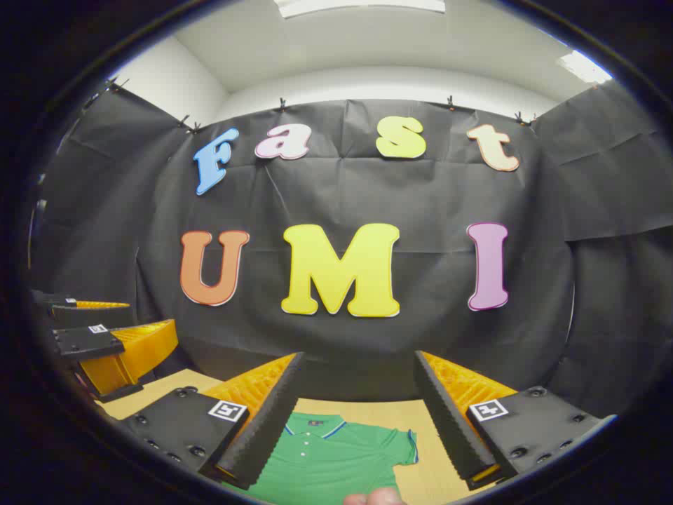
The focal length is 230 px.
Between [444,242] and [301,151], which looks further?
[301,151]

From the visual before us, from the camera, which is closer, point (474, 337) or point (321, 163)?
point (474, 337)

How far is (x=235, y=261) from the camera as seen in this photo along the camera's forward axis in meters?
0.69

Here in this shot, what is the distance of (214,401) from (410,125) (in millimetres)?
1064

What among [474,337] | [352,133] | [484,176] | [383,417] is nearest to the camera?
[383,417]

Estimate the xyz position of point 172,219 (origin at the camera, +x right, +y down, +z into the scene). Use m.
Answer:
(-0.698, -0.162, 0.755)

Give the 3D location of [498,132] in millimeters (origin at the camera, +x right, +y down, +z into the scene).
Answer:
(749, -670, 714)

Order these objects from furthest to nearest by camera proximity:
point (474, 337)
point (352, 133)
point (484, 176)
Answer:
point (352, 133) → point (484, 176) → point (474, 337)

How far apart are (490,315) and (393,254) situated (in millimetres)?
387

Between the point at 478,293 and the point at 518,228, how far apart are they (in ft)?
1.03

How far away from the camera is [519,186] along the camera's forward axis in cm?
62.1

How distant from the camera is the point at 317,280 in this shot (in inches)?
26.08

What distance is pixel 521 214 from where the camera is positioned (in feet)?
1.95

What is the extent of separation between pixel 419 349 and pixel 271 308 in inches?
18.60

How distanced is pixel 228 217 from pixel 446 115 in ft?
3.54

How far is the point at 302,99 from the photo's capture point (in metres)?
0.91

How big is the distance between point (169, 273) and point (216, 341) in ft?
1.18

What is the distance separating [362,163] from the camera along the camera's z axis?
0.76m

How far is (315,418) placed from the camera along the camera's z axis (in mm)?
467

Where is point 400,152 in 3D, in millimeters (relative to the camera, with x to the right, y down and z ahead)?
(237, -438, 761)

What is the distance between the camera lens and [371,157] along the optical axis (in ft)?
2.53

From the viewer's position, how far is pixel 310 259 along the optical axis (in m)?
0.68
